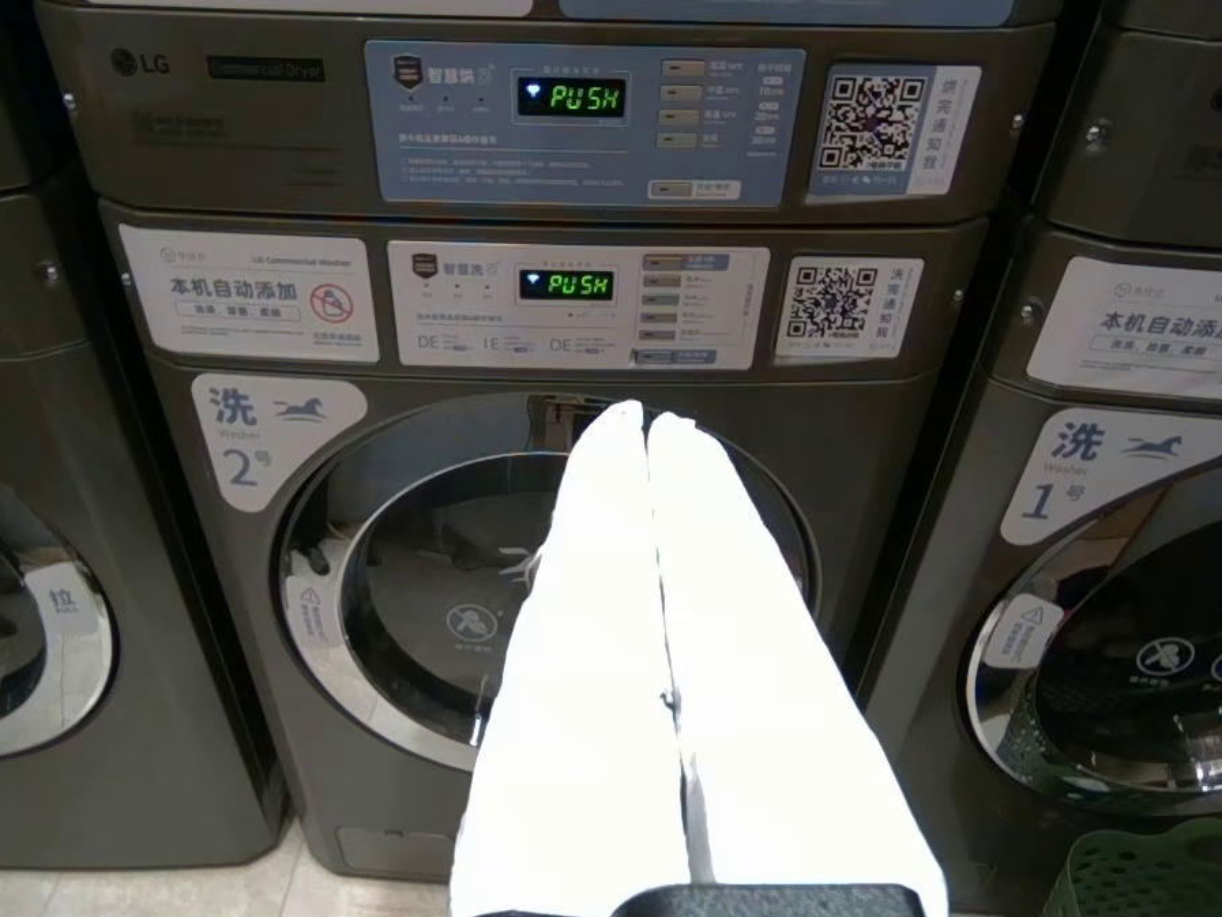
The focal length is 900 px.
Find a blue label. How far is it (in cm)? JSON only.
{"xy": [517, 124], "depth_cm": 59.6}
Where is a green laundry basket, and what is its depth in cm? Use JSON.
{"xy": [1158, 904], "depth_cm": 105.0}
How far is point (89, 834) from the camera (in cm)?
120.7
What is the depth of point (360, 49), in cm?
56.8
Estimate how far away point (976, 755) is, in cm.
100.8
